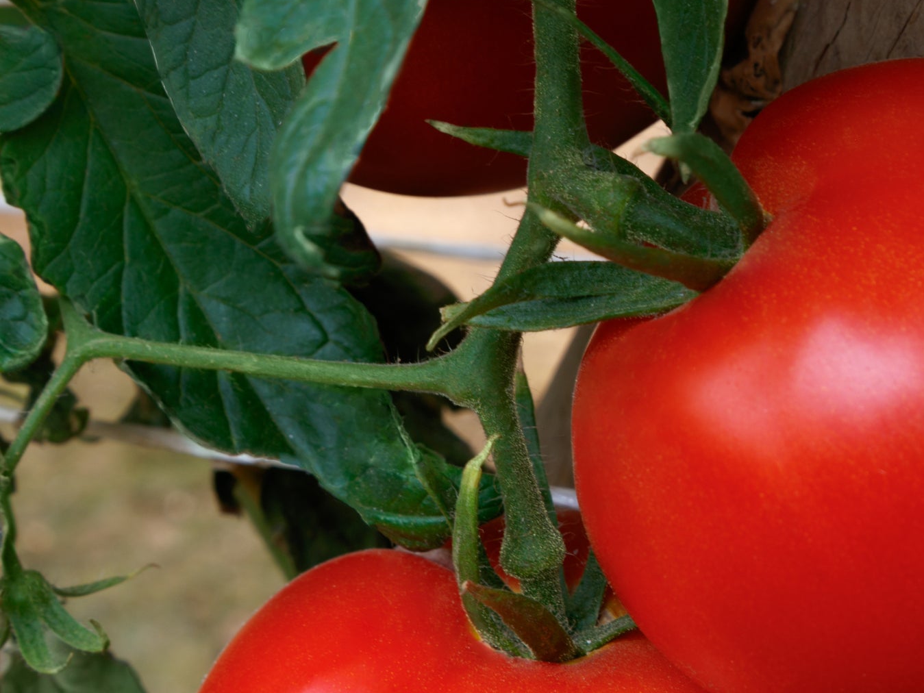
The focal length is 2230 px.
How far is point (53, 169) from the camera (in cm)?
25.7
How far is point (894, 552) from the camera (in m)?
0.215
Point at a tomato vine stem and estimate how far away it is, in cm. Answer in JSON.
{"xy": [553, 60], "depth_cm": 23.0}
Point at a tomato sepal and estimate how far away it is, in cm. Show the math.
Location: (572, 296)
Opposite edges: (451, 313), (694, 288)
Apparent size = sqrt((694 - 451)^2 + (313 - 288)^2) = 244 px
True size: about 2.5 cm
Distance = focal length * true size / apparent size = 2230 * 2.5 / 244 = 22.8 cm
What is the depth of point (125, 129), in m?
0.261
